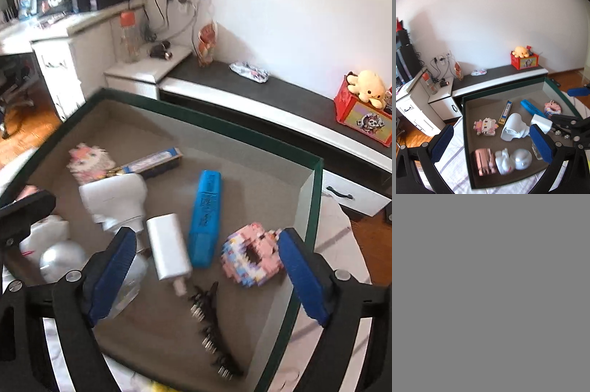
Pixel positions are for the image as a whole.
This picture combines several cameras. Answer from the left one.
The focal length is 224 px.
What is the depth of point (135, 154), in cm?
26.0
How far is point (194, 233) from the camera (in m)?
0.193
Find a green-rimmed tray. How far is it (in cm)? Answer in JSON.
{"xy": [314, 201], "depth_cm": 19.0}
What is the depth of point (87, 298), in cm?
6.0
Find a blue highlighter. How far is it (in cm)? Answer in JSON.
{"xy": [205, 217], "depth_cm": 20.4}
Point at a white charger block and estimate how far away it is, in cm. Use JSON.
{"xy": [169, 251], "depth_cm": 15.9}
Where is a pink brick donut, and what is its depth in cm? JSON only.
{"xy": [252, 260], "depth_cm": 17.5}
